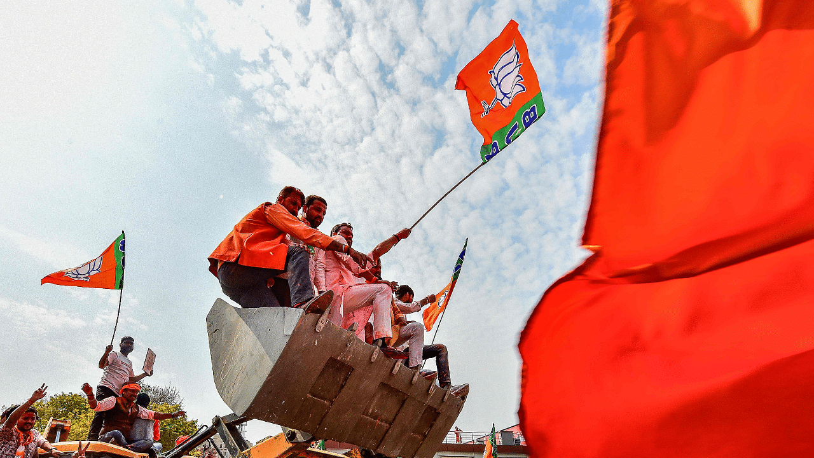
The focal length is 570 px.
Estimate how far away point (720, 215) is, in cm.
134.6
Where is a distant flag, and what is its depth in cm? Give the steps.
Location: (502, 90)
Opposite edges: (494, 156), (510, 20)
Apparent size = √((510 - 494)² + (156 - 20)²) = 137 px
True size ≈ 103.1 cm
Depth = focal length · true size / apparent size = 570 · 103.1 / 137 = 429.0 cm
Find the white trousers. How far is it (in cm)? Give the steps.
Location: (361, 307)
Opposite edges: (349, 287), (392, 336)
Apparent size = √((392 - 349)² + (336 - 287)²) = 65 px
True size ≈ 38.8 cm
Depth = focal length · true size / apparent size = 570 · 38.8 / 65 = 340.2 cm
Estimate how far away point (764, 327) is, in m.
1.25
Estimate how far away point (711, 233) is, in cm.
134.7
